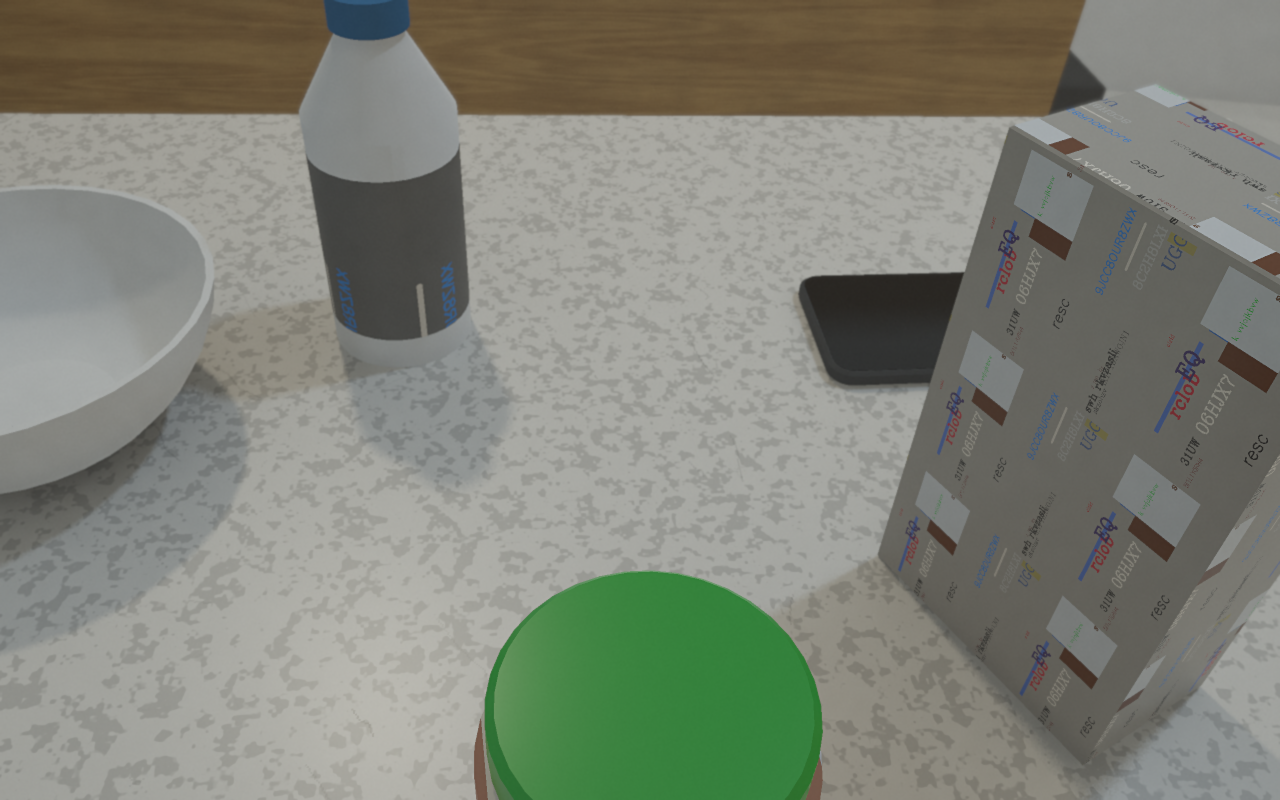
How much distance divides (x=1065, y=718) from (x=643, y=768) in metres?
0.191

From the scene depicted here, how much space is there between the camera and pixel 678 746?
20.7 centimetres

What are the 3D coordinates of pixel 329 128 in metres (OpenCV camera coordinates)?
(-0.115, -0.101, 0.395)

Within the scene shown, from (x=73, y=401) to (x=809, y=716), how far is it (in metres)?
0.348

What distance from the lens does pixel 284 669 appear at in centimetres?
34.8

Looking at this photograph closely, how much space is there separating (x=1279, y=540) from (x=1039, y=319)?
0.298 ft

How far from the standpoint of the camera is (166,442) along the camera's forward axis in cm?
42.3

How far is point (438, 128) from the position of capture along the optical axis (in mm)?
405

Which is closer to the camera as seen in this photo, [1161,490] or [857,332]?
[1161,490]

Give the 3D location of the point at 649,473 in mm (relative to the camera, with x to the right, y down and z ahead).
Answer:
(4, 29, 424)

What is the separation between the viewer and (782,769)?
204 mm

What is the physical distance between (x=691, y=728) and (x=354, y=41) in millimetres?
285

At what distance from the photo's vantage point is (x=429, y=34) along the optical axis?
2.795 feet

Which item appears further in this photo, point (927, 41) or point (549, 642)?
point (927, 41)

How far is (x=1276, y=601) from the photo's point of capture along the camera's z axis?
0.392 meters

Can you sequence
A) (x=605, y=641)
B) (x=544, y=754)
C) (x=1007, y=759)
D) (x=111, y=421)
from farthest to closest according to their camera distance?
(x=111, y=421) > (x=1007, y=759) > (x=605, y=641) > (x=544, y=754)

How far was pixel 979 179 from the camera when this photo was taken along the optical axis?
616 mm
